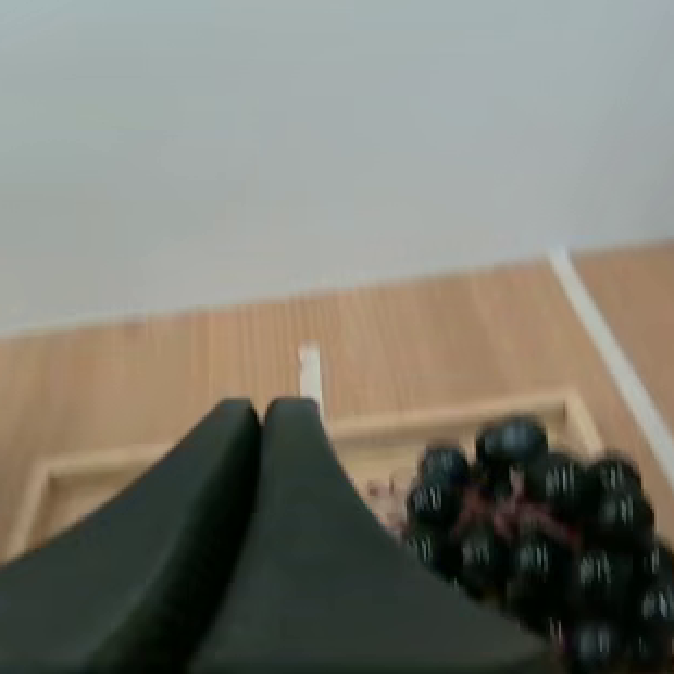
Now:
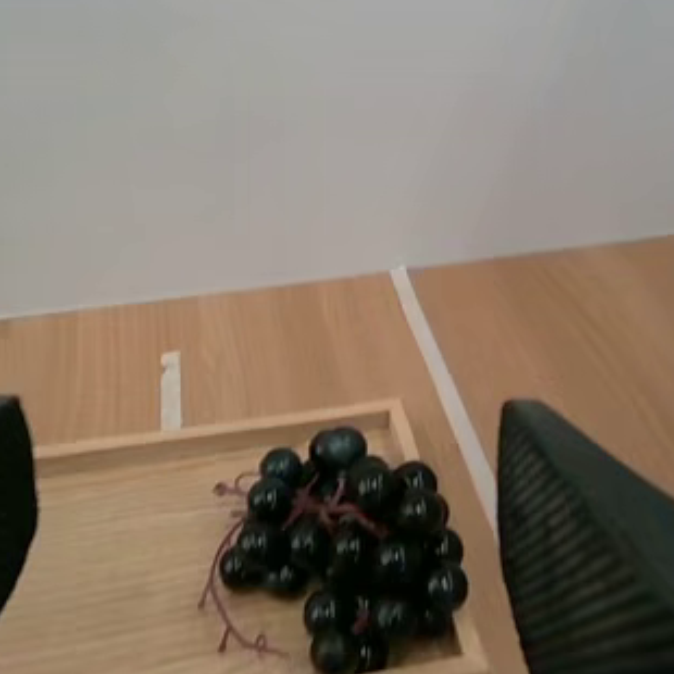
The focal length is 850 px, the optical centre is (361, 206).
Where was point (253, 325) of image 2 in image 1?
[399, 316]
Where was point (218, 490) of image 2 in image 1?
[370, 489]
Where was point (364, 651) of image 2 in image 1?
out of view
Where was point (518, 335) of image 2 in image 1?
out of view
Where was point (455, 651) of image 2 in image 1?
out of view
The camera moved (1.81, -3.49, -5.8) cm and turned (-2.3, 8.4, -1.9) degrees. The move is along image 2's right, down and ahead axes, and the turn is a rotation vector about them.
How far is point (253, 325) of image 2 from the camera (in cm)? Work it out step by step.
Same point in image 1: (399, 316)
Lens distortion: small
Corrected for the turn = (399, 316) rotated by (2.3, -8.4, 1.9) degrees = (271, 281)
Parallax in y = 281 - 325 = -44 px
Pixels from centre = 281 - 206 = 75 px
Depth = (focal length · move down - pixels from centre · move ahead) / parallax = (850 · (-3.49) - 75 · (-5.8)) / (-44) = (-2966.5 - (-435)) / (-44) = -2531.5 / (-44) = 57.5 cm
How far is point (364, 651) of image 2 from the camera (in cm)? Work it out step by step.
Same point in image 1: out of view, so can't triangulate
Estimated depth ≈ 34.7 cm
